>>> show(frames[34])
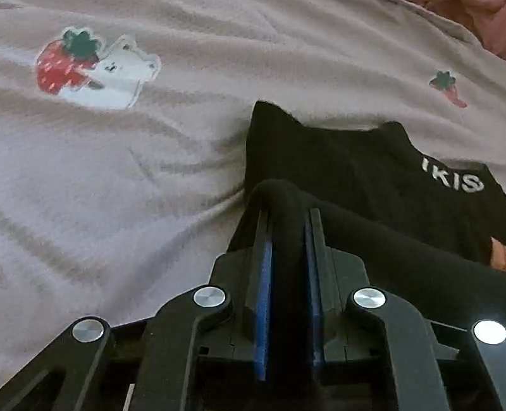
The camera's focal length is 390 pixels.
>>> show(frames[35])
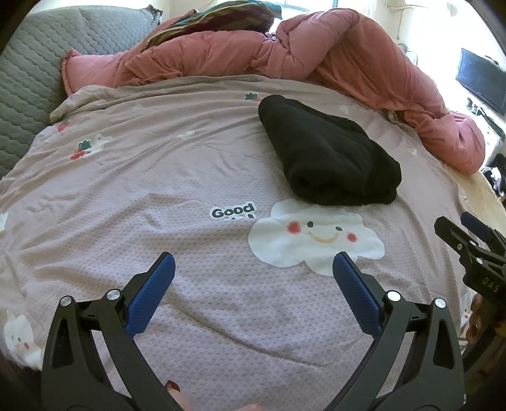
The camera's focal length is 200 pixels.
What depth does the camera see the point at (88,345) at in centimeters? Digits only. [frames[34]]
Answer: 7.0
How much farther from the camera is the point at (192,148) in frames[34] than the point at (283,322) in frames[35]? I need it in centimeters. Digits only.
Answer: 14.0
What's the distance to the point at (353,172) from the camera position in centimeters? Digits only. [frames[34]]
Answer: 28.8
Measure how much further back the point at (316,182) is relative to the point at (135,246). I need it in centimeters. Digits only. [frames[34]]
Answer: 5.0
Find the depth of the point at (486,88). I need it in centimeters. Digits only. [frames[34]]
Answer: 49.0
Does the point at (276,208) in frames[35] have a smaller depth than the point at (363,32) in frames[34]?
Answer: Yep
